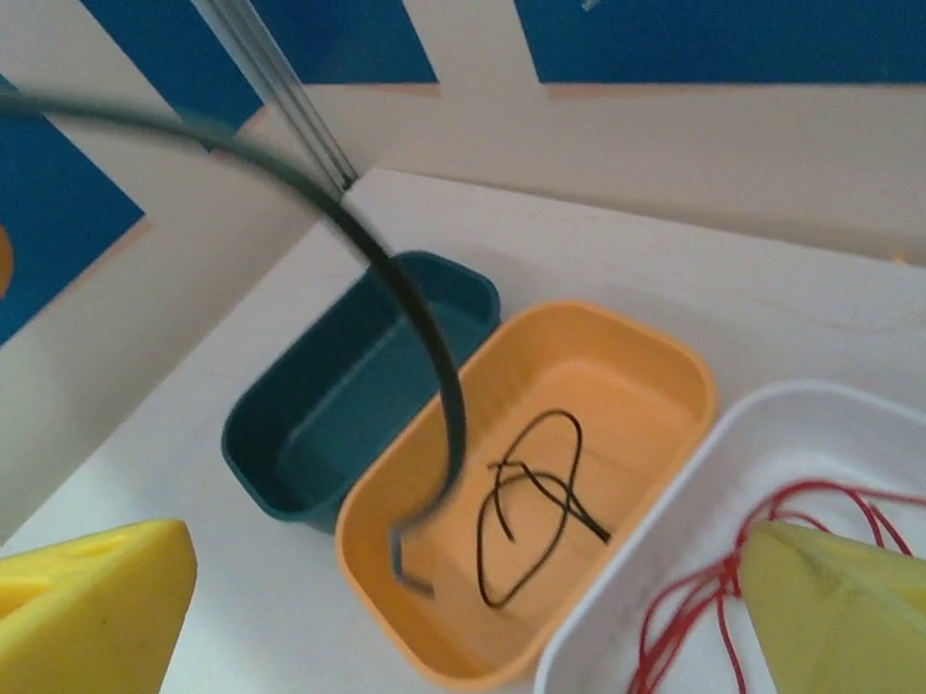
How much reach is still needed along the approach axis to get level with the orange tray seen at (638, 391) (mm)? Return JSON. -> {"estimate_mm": 283}
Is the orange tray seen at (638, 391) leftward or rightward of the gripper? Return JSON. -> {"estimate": "right"}
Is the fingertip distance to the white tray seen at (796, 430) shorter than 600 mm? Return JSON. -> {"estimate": true}
